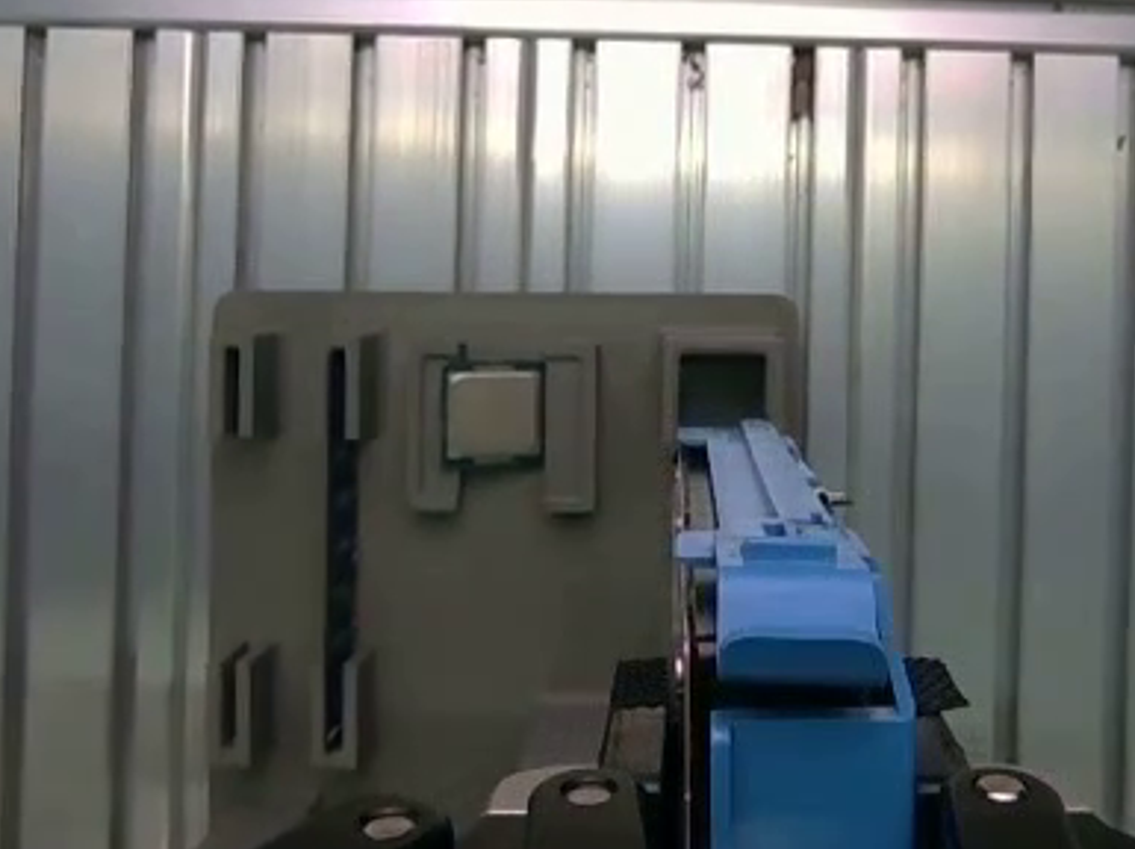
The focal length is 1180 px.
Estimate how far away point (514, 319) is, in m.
0.414
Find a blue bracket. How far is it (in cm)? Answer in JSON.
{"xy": [812, 750], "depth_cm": 11.9}
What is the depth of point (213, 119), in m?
0.424
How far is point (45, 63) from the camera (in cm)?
42.4
